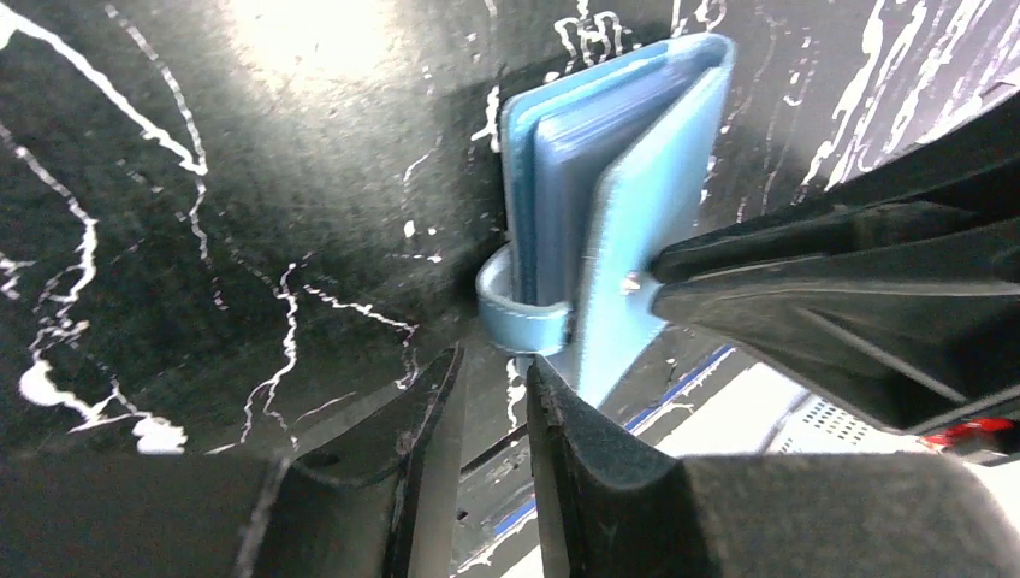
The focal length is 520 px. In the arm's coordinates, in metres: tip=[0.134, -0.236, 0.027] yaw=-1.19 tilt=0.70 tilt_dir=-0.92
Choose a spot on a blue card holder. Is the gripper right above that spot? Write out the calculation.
Blue card holder: pixel (610, 131)
Spot straight below the gripper: (482, 346)
Error right in the picture ≈ 0.041 m
Error up in the picture ≈ 0.055 m
Picture right, in the arm's axes = (cos(yaw), sin(yaw)) = (cos(-1.19), sin(-1.19)) = (0.372, -0.928)
Picture up, in the arm's axes = (-sin(yaw), cos(yaw)) = (0.928, 0.372)
Move = error right * picture right + error up * picture up = 0.041 * (0.372, -0.928) + 0.055 * (0.928, 0.372) = (0.066, -0.018) m
Goal = tip + move = (0.134, -0.236) + (0.066, -0.018) = (0.200, -0.254) m
Distance to move = sqrt(0.066^2 + (-0.018)^2) = 0.068 m
Lined up (within 0.02 m)? 0.068 >= 0.02, so no
